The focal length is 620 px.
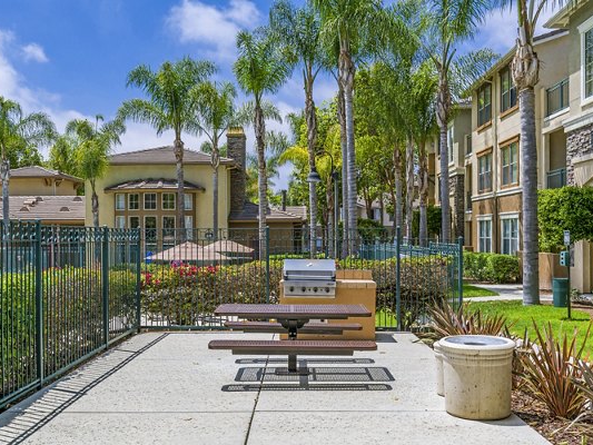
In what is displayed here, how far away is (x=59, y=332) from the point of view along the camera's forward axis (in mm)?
8298

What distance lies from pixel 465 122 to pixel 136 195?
21.8 m

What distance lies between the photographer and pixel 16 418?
253 inches

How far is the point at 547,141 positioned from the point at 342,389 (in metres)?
21.1

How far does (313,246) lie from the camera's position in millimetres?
14505

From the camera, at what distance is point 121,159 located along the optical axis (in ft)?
138

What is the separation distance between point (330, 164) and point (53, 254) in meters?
34.8

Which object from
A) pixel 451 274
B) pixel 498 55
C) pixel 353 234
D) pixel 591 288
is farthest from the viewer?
pixel 498 55

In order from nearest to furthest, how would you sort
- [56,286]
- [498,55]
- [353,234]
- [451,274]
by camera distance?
[56,286], [451,274], [353,234], [498,55]

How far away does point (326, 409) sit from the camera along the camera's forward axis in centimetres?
681

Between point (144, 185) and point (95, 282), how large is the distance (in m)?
31.4

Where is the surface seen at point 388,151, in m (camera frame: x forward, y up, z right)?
(45.32, 5.14, 6.71)

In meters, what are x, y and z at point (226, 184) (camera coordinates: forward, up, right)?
(41.47, 2.57, -4.69)

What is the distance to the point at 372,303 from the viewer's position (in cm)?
1103

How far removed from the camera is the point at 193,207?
41.4 meters

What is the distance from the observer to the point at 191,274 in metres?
13.2

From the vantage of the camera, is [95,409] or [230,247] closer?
[95,409]

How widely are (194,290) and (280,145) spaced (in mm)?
42968

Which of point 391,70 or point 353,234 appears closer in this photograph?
point 353,234

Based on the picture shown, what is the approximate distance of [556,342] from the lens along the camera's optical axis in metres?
7.07

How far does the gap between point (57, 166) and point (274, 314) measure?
58135 millimetres

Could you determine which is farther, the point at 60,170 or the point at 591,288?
the point at 60,170

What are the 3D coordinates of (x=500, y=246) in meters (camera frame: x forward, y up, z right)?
(29.47, -1.13, 9.58)
